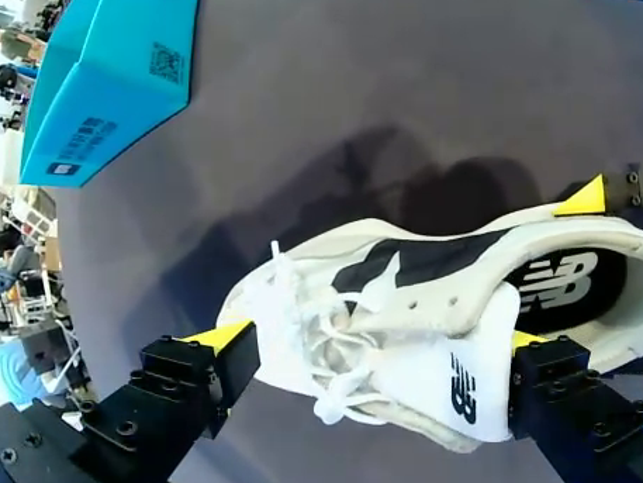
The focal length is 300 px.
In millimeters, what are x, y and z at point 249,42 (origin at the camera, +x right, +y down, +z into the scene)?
(-78, -189, 239)

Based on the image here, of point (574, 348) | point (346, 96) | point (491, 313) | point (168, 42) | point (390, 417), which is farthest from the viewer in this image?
point (168, 42)

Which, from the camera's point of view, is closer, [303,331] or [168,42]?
[303,331]

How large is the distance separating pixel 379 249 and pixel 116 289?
0.413 meters

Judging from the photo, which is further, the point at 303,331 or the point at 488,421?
the point at 303,331

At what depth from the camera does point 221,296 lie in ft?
0.893

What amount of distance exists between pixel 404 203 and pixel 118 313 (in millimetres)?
441

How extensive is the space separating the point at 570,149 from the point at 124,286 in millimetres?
518

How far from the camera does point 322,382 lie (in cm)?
13.9

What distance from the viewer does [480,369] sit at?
0.078 metres

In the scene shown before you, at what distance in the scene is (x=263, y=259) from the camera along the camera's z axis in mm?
247

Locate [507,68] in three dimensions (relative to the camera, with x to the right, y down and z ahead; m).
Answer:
(0.128, -0.122, 0.154)

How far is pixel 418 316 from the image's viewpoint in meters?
0.101

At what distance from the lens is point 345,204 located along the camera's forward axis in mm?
214

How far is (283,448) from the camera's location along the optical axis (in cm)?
26.9

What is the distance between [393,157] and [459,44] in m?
0.103

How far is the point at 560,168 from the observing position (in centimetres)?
14.8
